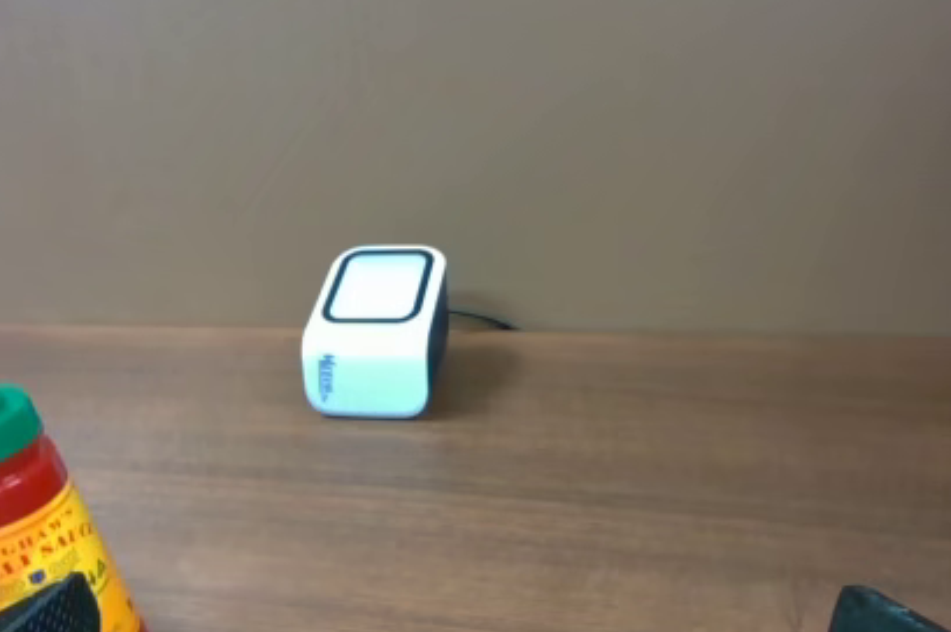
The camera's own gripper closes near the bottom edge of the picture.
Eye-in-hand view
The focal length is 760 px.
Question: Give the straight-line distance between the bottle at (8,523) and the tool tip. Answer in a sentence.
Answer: The gap between the jaw tips and the bottle at (8,523) is about 0.207m.

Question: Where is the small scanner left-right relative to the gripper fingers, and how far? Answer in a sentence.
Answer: The lateral shift required before the jaws line up with the small scanner is 0.060m to the left.

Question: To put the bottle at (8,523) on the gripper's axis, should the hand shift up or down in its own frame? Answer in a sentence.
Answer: In gripper coordinates, the vertical direction toward the bottle at (8,523) is down.

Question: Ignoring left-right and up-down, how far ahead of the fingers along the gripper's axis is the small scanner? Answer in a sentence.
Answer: The approach depth from the fingertips to the small scanner is about 0.409m.

